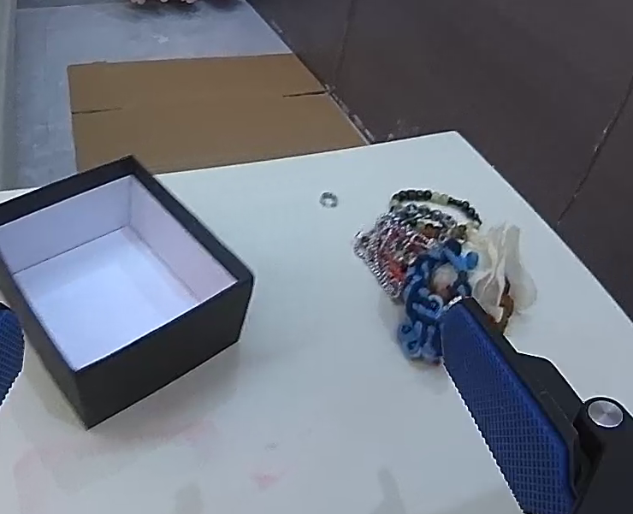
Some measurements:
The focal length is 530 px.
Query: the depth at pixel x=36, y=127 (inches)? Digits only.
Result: 41.5
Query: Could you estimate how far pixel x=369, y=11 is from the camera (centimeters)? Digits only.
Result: 116.2
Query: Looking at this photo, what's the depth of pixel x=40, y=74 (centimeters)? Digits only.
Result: 119.9
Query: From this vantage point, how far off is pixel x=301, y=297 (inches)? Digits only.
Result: 13.3
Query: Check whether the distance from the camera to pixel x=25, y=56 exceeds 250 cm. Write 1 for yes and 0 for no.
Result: 0
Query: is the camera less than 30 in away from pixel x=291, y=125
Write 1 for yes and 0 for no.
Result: 0
